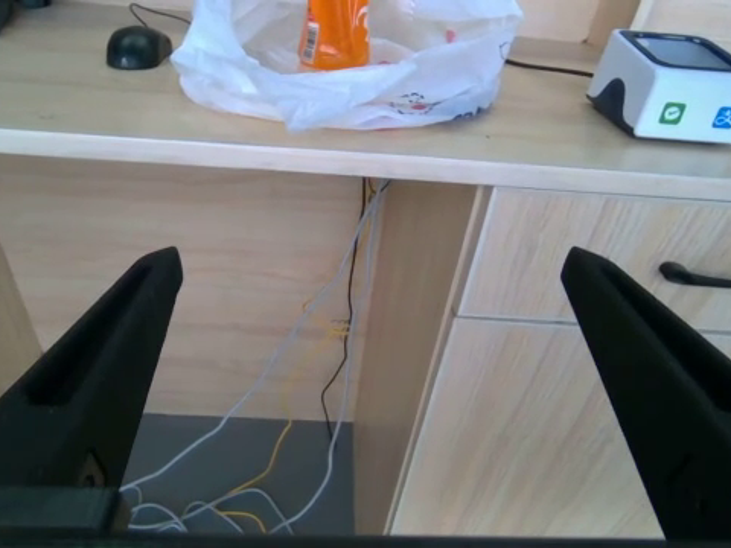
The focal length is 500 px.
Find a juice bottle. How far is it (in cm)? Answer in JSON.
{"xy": [334, 44], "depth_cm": 45.8}
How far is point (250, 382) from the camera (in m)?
1.202
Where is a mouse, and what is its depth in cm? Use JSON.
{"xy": [137, 47], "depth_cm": 49.1}
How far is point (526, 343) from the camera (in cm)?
49.7
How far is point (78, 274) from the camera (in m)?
1.020
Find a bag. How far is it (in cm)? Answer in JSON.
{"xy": [425, 84], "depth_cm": 38.5}
